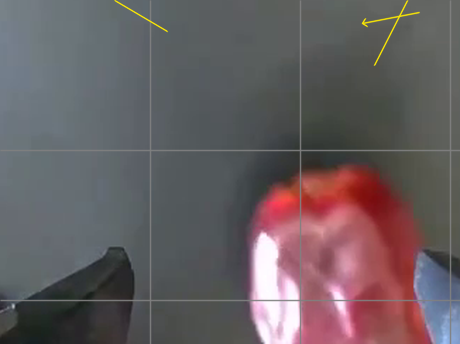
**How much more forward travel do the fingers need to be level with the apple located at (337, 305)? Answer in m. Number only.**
0.032

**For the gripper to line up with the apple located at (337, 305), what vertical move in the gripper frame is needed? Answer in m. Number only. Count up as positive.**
-0.032

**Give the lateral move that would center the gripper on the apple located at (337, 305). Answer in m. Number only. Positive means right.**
0.023

